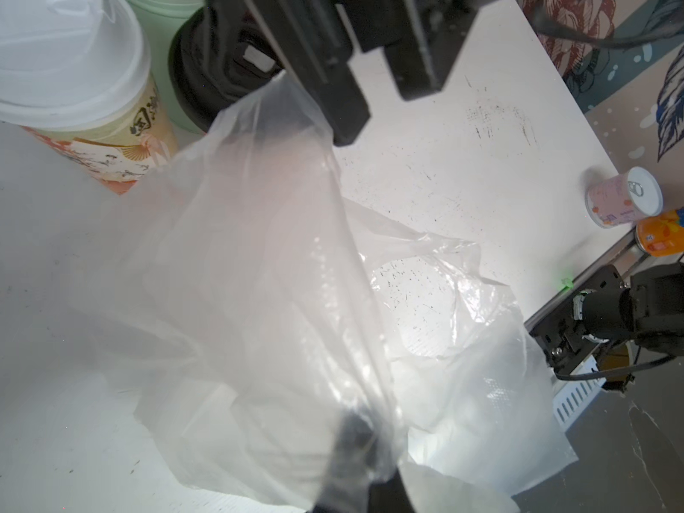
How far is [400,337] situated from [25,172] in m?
0.41

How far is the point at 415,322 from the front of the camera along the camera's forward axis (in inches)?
13.65

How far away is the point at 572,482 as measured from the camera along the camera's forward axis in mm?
349

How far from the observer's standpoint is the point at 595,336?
38.1 centimetres

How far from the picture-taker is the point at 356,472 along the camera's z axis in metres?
0.07

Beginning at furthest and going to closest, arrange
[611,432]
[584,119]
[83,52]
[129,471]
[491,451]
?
[584,119] > [611,432] > [491,451] > [129,471] > [83,52]

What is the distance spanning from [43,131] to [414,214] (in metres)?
0.34

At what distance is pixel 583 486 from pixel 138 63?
1.930 ft

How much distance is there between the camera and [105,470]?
0.843 feet

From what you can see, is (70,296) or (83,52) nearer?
(83,52)

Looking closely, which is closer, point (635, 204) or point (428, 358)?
point (428, 358)

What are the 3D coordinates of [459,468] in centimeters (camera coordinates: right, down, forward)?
(13.0, 21.8, 31.3)

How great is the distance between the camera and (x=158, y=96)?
0.20 metres

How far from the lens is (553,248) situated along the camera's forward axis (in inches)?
16.75

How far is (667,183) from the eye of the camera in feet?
1.59

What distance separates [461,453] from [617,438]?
256mm

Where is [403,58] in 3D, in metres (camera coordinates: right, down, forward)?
(0.018, -0.055, 0.084)
